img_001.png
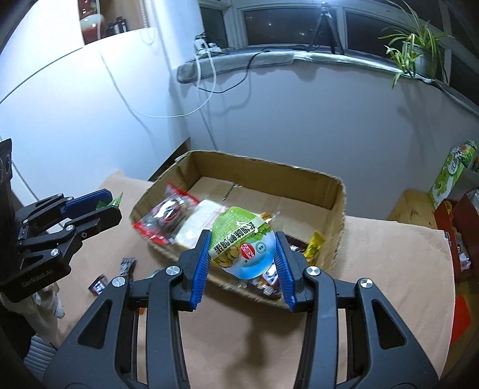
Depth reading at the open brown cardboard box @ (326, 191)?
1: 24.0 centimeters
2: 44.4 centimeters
1
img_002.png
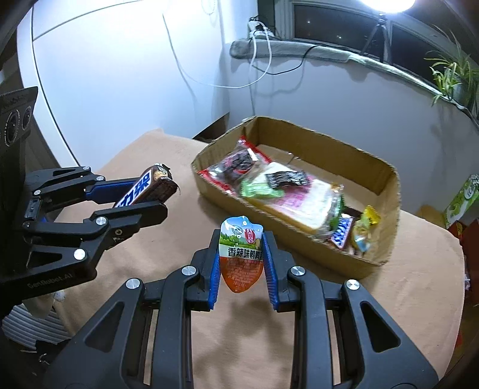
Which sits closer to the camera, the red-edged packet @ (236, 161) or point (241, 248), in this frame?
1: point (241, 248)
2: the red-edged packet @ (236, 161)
1
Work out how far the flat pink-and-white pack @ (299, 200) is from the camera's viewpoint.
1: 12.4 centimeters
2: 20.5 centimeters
2
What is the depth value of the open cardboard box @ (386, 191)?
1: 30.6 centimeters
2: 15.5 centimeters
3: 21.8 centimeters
3
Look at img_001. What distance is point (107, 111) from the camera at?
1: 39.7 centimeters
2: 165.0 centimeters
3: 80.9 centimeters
1
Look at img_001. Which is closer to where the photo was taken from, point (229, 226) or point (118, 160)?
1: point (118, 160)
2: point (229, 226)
2
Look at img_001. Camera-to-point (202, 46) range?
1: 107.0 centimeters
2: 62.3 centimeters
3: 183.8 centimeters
2
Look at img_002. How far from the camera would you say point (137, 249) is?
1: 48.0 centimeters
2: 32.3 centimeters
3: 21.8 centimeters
3
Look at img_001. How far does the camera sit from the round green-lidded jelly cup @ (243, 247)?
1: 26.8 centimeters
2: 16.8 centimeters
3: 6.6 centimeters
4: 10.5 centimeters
4
